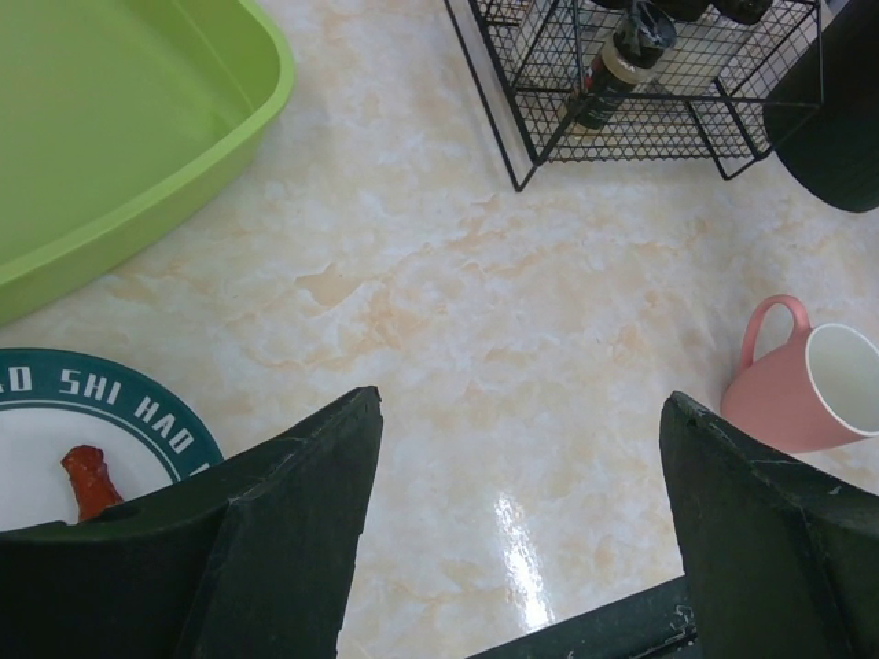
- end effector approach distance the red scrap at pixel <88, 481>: 4.7 cm
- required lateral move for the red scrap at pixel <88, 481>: Left
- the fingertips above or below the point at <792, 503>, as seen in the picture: Above
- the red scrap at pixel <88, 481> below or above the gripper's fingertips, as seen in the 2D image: Below
